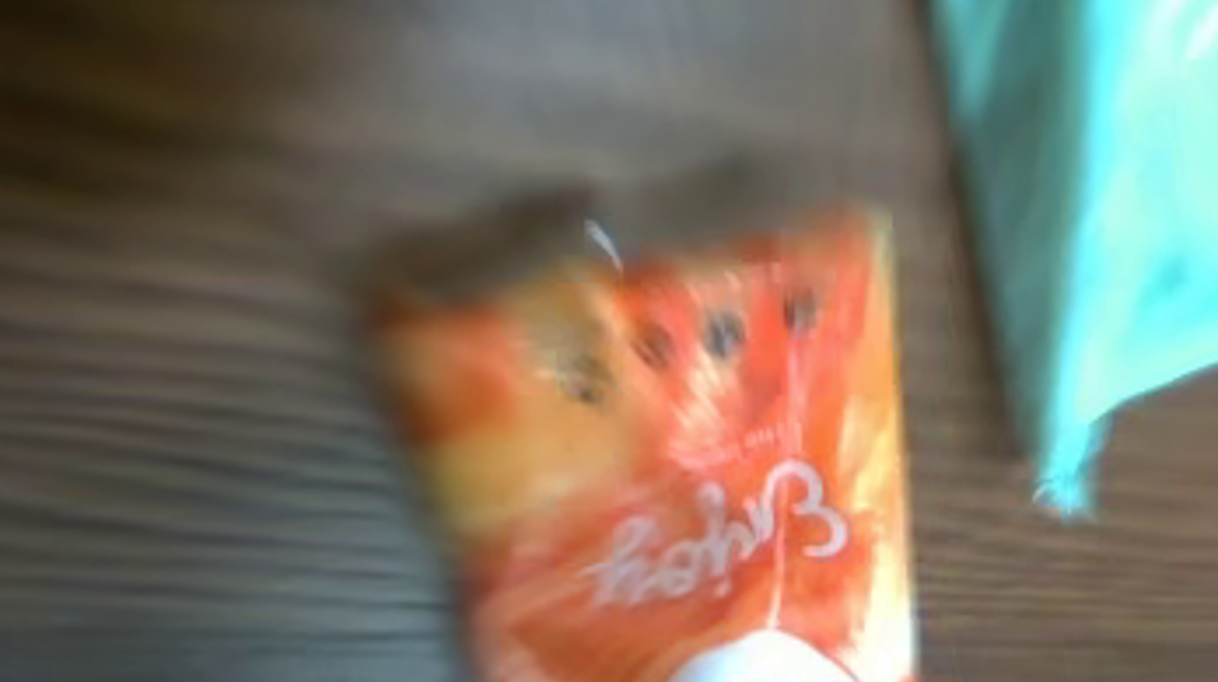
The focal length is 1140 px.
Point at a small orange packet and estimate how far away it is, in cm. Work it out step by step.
Location: (649, 403)
Edges: (468, 597), (900, 468)
Apparent size = sqrt((900 - 468)^2 + (597 - 468)^2) = 451 px
Actual size ≈ 4.5 cm
Distance = focal length * actual size / apparent size = 1140 * 4.5 / 451 = 11.4 cm
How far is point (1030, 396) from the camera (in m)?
0.147
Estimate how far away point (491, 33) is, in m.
0.115
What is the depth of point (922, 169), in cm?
13.5
